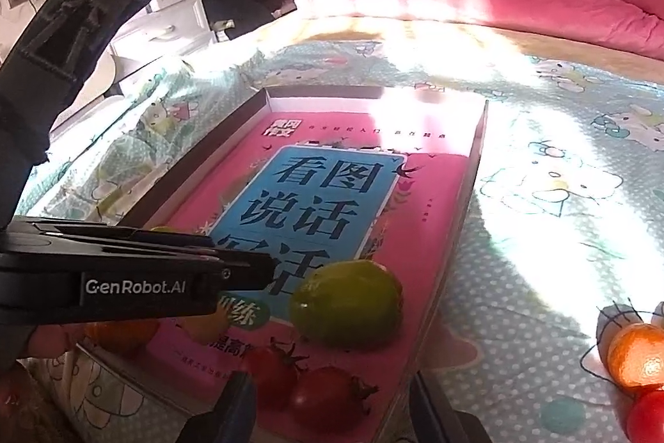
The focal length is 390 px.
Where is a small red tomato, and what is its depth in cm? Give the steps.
Pixel: (327, 401)
Edge pixels: (296, 387), (364, 415)
Span in pixels = √((364 − 296)² + (415 − 387)²) = 74 px
Physical span ≈ 3.1 cm
Depth = focal length × physical span ÷ span in pixels = 390 × 3.1 ÷ 74 = 16.3 cm
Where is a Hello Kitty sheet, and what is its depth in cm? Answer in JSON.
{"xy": [622, 201], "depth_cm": 23.5}
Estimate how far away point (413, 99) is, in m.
0.316
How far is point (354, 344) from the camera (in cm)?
17.8
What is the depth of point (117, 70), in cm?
108.5
